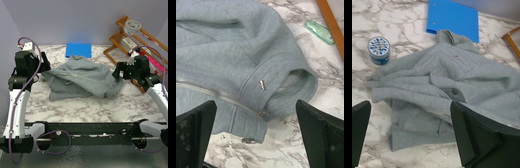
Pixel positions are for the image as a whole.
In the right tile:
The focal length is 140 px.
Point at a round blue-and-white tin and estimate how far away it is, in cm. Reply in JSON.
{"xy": [379, 50], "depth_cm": 40.2}
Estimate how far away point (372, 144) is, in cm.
40.8
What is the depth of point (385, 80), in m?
0.383
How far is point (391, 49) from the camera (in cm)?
48.5
